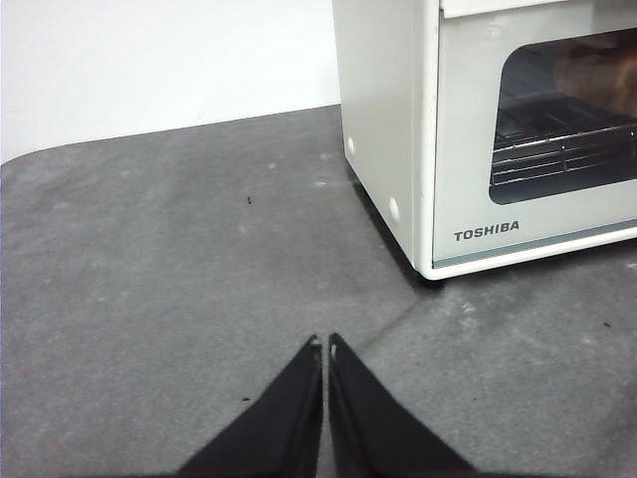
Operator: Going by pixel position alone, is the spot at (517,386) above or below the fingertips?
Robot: Below.
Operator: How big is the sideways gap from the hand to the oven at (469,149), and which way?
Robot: Right by 7.6 centimetres.
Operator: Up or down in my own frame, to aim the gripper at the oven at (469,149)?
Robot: Up.
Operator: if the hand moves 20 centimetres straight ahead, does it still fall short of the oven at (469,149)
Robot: No.
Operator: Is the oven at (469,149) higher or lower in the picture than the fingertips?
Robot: Higher.
